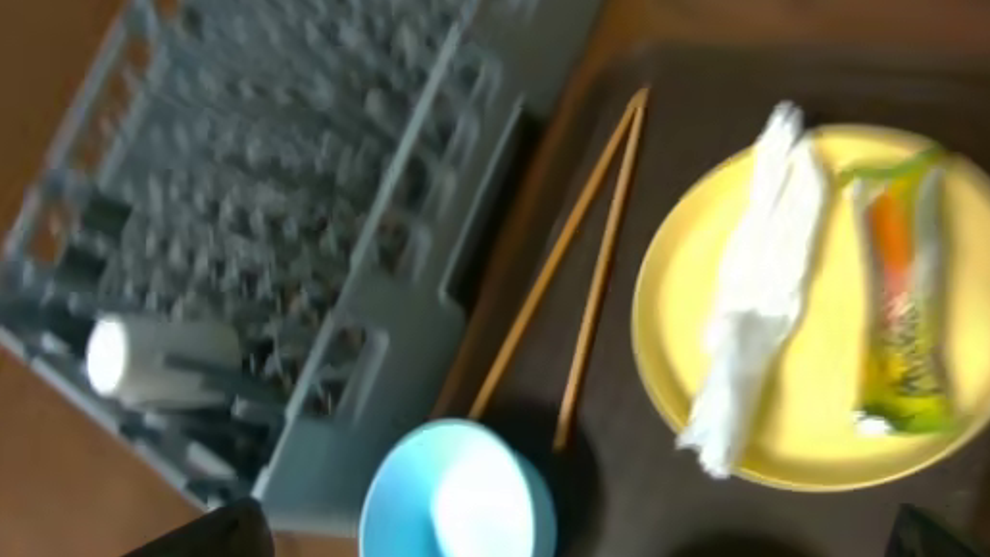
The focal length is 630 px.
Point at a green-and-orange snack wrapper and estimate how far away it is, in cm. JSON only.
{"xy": [894, 189], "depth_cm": 30.0}
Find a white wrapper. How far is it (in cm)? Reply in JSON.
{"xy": [766, 256], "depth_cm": 32.9}
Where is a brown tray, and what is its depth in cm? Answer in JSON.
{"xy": [792, 544], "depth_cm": 29.7}
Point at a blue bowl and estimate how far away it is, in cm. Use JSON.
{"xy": [458, 511], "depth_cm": 38.6}
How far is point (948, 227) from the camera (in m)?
0.288
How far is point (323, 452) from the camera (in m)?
0.364
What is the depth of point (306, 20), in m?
0.585
